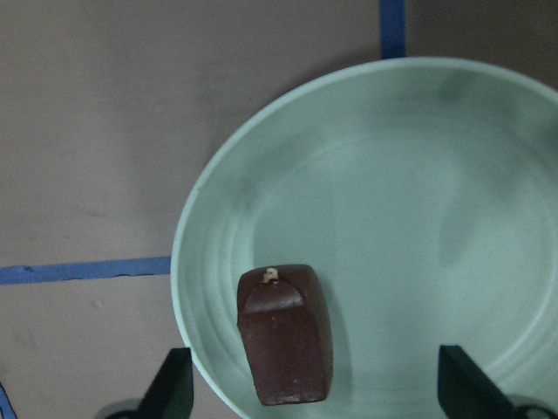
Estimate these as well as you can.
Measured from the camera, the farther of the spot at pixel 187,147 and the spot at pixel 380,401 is the spot at pixel 380,401.
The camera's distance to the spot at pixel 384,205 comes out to 18.0 cm.
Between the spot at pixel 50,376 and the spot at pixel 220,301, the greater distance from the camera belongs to the spot at pixel 50,376.
